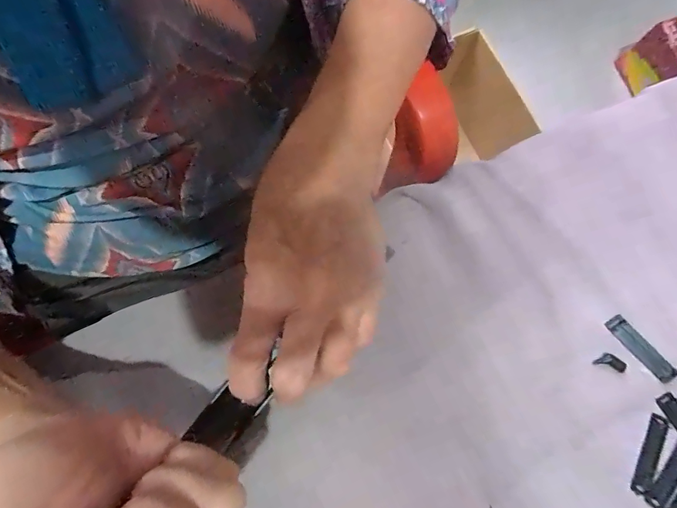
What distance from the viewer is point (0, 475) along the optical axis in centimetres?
11.8

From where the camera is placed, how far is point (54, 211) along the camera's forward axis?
0.837ft

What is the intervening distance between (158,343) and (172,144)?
122mm

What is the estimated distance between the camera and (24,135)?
0.196 meters

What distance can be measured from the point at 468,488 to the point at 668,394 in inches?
5.26

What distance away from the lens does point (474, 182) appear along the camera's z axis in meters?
0.275

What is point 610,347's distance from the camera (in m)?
0.259

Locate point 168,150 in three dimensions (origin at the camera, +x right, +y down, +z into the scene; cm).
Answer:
(-10.5, -6.4, 25.1)

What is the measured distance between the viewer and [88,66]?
0.182 m

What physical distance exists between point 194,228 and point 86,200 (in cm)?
6.9

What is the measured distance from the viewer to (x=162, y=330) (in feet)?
0.810

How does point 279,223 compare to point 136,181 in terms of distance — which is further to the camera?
point 136,181

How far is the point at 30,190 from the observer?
23.8 cm

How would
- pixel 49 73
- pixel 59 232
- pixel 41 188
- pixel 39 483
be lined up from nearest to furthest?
1. pixel 39 483
2. pixel 49 73
3. pixel 41 188
4. pixel 59 232

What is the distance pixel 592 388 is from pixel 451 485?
0.337 ft

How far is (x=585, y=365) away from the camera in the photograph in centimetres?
25.6

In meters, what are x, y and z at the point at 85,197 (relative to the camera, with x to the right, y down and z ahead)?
(-0.159, -0.035, 0.252)

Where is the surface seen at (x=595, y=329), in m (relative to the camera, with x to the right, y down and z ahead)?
(0.158, 0.047, 0.262)

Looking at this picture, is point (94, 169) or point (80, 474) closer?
point (80, 474)

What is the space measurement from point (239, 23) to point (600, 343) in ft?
0.909

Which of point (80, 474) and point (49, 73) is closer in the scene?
point (80, 474)

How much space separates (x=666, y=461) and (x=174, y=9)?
35.5 cm

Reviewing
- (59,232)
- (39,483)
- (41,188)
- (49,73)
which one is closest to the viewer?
(39,483)
